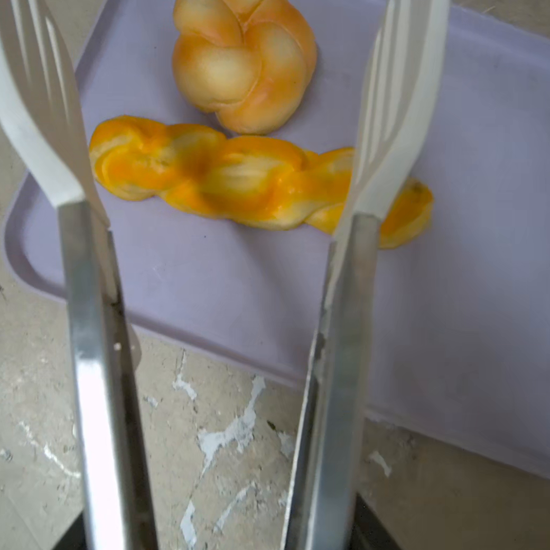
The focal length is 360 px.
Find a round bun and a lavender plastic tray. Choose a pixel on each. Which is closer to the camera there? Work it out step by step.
Round bun: pixel (244, 55), depth ≈ 20.2 cm
Lavender plastic tray: pixel (512, 299), depth ≈ 22.5 cm
Depths: 20.2 < 22.5
Closer: round bun
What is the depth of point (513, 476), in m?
0.210
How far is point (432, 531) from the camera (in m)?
0.201
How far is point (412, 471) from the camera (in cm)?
20.6
